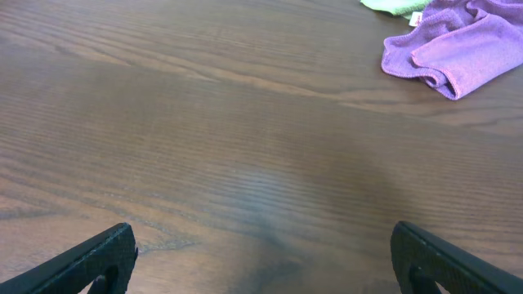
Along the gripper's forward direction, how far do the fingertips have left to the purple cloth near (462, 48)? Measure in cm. The purple cloth near (462, 48): 30.7 cm.
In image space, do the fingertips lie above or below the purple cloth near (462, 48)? In the photo, the fingertips are below the purple cloth near (462, 48).
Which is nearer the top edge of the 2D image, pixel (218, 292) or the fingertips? The fingertips are nearer the top of the 2D image than pixel (218, 292).
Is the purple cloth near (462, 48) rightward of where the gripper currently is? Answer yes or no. Yes
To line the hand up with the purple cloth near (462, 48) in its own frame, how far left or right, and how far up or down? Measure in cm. It's 27.2 cm to the right and 4.4 cm up in the gripper's frame.
